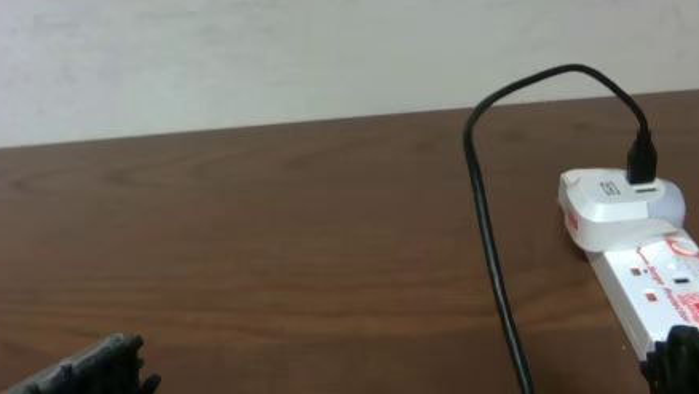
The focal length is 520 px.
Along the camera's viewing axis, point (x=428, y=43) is 23 in out.
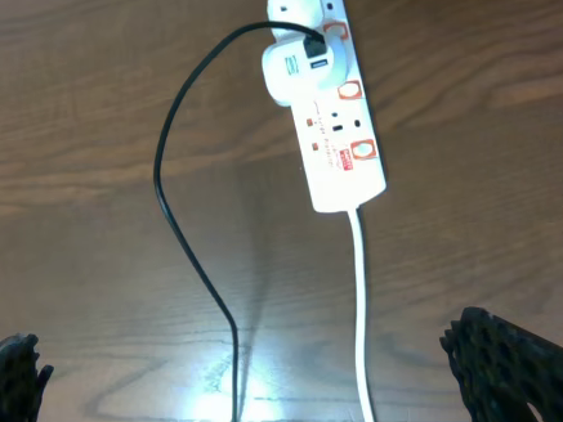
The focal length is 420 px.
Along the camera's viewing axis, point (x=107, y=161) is 17 in out.
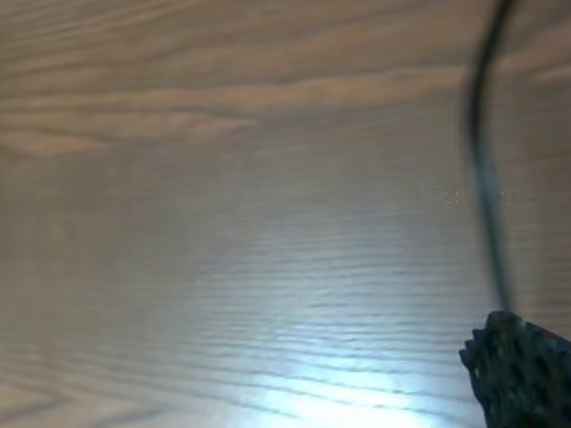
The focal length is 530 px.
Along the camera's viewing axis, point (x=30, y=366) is 15 in out.
